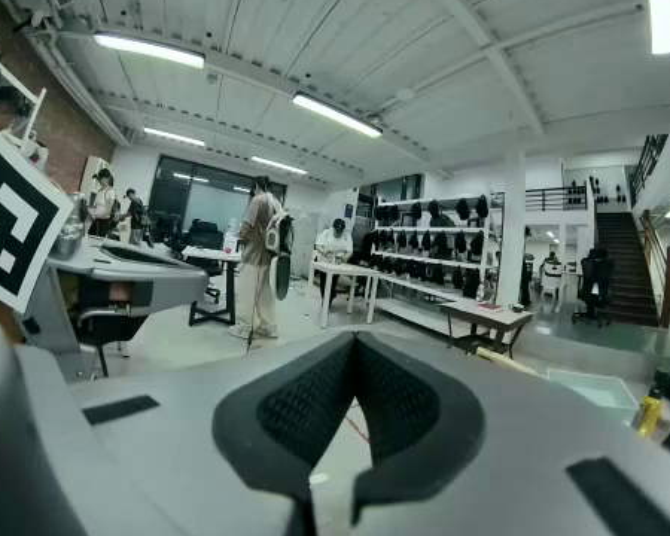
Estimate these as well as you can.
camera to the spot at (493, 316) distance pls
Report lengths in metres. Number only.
1.44
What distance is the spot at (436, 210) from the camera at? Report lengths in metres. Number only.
2.63
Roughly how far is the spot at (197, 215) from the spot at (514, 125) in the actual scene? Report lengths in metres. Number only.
6.48
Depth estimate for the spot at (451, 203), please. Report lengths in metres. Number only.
2.50
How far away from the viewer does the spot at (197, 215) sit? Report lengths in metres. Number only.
5.03
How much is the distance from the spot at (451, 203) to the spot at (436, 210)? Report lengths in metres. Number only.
0.21
